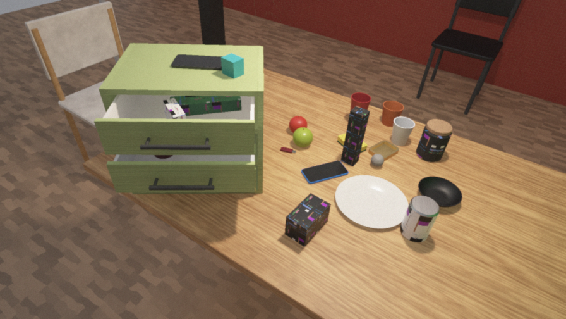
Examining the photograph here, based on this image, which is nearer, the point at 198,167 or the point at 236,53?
the point at 198,167

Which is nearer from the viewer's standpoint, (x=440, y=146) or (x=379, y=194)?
(x=379, y=194)

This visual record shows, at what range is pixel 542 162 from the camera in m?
2.343

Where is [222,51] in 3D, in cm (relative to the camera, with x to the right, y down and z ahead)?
(-17.1, -30.5, 101.2)

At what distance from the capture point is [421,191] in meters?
1.083

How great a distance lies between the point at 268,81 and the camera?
5.266 feet

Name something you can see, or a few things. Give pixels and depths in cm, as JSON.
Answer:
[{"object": "block", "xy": [232, 66], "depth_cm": 86.9}, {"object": "tray", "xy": [384, 149], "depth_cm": 125.6}, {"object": "can", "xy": [419, 218], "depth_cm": 89.6}, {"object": "cup", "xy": [390, 114], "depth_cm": 132.7}]

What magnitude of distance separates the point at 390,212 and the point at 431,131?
1.058 feet

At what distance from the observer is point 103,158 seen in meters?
1.159

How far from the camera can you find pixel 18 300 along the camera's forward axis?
1481mm

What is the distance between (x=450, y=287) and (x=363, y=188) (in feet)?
1.179

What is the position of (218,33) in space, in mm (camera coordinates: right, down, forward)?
(-480, -943, 2671)

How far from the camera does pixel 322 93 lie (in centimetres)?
154.8

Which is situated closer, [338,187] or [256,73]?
[256,73]

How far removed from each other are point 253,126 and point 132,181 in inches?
12.93

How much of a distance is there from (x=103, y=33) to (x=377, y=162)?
1.577 metres

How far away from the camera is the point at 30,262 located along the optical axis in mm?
1618

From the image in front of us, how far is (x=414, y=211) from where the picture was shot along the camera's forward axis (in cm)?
89.8
